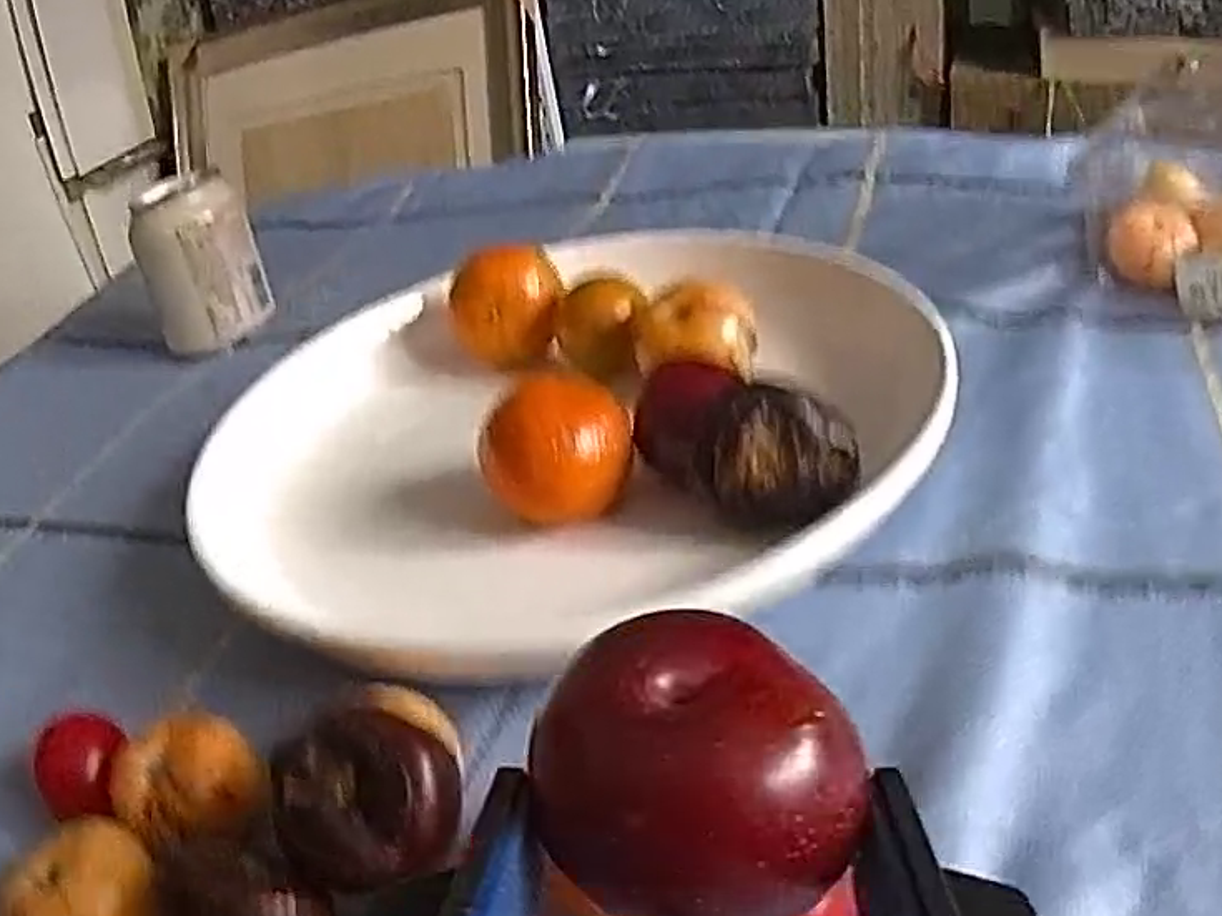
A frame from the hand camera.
[request] After turning the image a quarter turn clockwise, would the red tomato at column 77, row 745 sit above or below the dark red apple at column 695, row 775?
[reply] above
[request] Which is nearer to bumping into the top border of the picture: the dark red apple or the dark wrinkled fruit at column 778, row 453?
[reply] the dark wrinkled fruit
[request] If the image were wrongly displayed as its mirror image, which way would one look from the red tomato at column 77, row 745 to find the dark red apple, left or right?
[reply] left
[request] A rope from the camera is just long enough to reach the red tomato at column 77, row 745. Would it reach the dark red apple too?
[reply] yes
